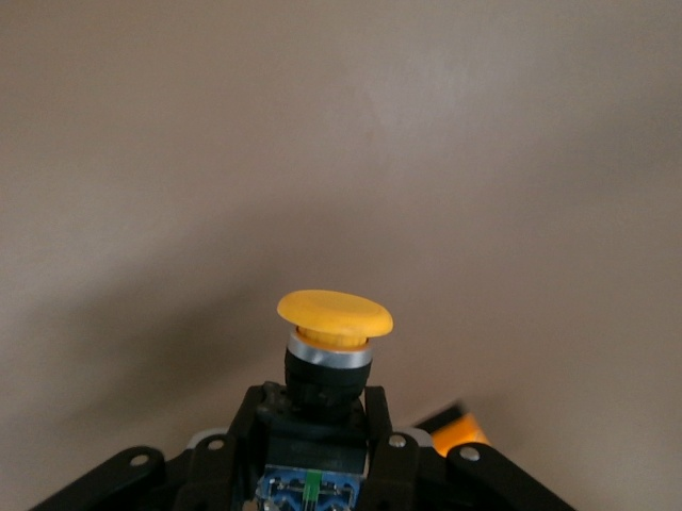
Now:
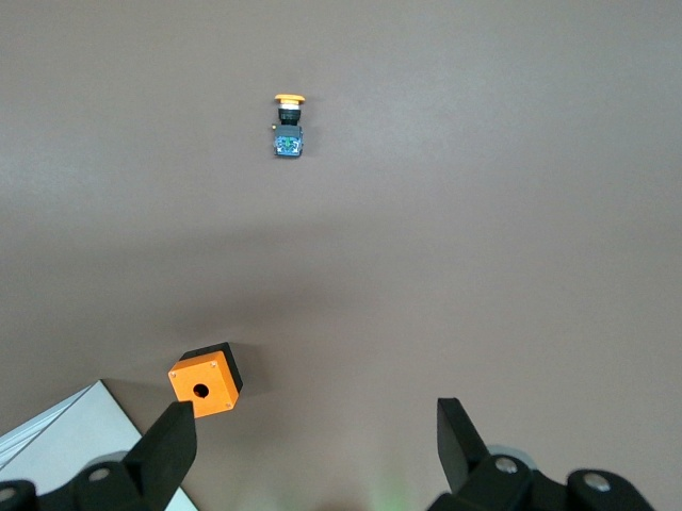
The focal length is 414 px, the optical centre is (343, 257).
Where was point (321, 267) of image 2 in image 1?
[561, 274]
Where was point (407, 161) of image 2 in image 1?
[652, 102]
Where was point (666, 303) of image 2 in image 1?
out of view
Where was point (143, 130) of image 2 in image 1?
[297, 165]
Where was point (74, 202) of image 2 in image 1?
[229, 284]
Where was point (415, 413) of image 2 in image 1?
out of view
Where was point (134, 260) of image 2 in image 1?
hidden
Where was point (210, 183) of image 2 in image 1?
[399, 208]
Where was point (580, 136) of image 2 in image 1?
out of view
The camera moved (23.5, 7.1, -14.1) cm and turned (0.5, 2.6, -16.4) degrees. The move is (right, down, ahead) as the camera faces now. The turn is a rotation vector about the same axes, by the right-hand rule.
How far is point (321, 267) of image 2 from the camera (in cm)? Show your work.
Same point in image 1: (561, 274)
Lens distortion: small
Without the rotation = (561, 274) rotated by (-0.5, -2.6, 16.4) degrees = (524, 334)
Shift in x = 524 - 321 = 203 px
Pixels from centre = 524 - 343 = 181 px
Depth = (focal length · move right - pixels from centre · move ahead) / shift = (414 · 23.5 - 181 · (-14.1)) / 203 = (9729 - (-2552.1)) / 203 = 12281.1 / 203 = 60.5 cm
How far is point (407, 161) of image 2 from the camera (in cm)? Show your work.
Same point in image 1: (652, 102)
Lens distortion: small
Without the rotation = (652, 102) rotated by (-0.5, -2.6, 16.4) degrees = (652, 199)
Shift in x = 652 - 407 = 245 px
Pixels from centre = 652 - 343 = 309 px
Depth = (focal length · move right - pixels from centre · move ahead) / shift = (414 · 23.5 - 309 · (-14.1)) / 245 = (9729 - (-4356.9)) / 245 = 14085.9 / 245 = 57.5 cm
